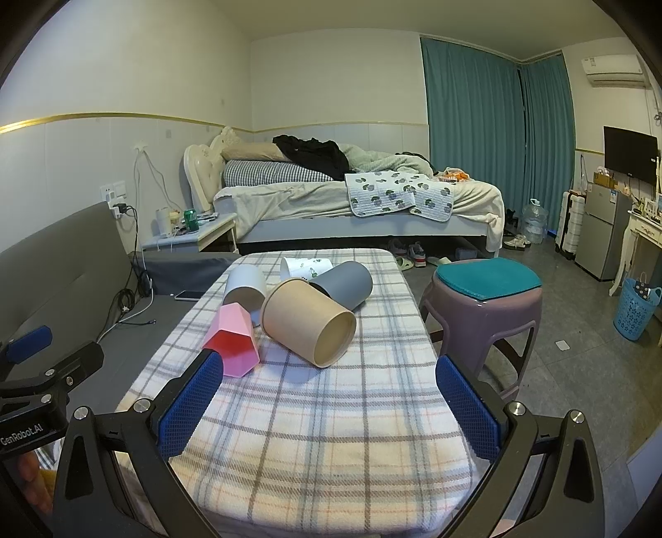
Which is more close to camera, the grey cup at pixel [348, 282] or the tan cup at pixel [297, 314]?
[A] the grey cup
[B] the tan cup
B
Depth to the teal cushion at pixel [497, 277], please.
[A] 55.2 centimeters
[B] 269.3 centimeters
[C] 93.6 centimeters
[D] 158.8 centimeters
A
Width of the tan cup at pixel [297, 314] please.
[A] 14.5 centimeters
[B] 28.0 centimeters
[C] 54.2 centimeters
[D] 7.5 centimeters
D
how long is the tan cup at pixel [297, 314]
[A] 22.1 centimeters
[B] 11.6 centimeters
B
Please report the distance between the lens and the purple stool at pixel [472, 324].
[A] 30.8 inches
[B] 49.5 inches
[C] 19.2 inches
C
